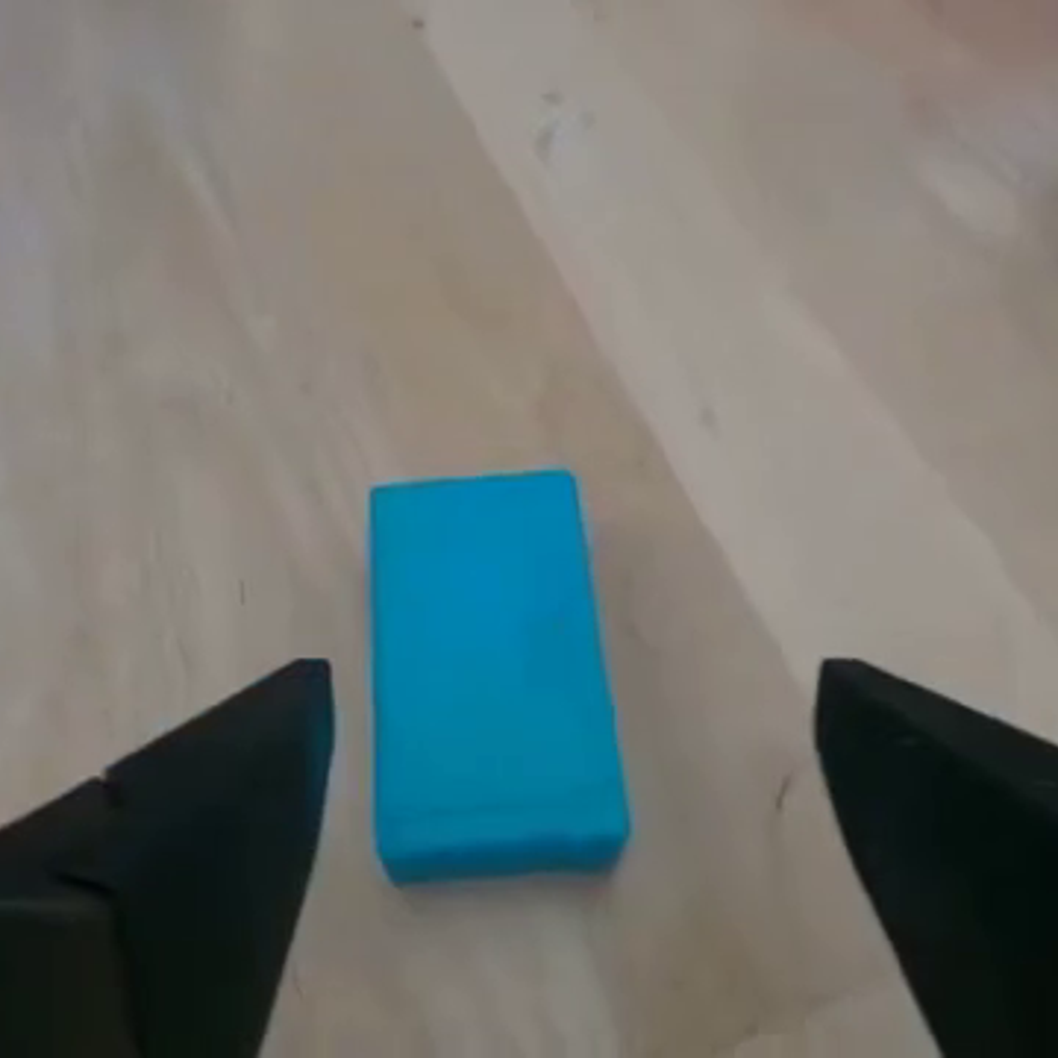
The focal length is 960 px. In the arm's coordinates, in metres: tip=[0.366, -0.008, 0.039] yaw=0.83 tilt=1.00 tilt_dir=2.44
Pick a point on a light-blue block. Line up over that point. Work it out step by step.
Light-blue block: pixel (498, 783)
Spot straight below the gripper: (567, 783)
Gap right in the picture ≈ -0.009 m
Gap up in the picture ≈ 0.000 m
Picture right, in the arm's axes = (cos(yaw), sin(yaw)) = (cos(0.83), sin(0.83)) = (0.675, 0.738)
Picture up, in the arm's axes = (-sin(yaw), cos(yaw)) = (-0.738, 0.675)
Move = gap right * picture right + gap up * picture up = -0.009 * (0.675, 0.738) + 0.000 * (-0.738, 0.675) = (-0.006, -0.007) m
Goal = tip + move = (0.366, -0.008) + (-0.006, -0.007) = (0.360, -0.015) m
Distance to move = sqrt((-0.006)^2 + (-0.007)^2) = 0.009 m
Already lined up (within 0.02 m)? 0.009 < 0.02, so yes
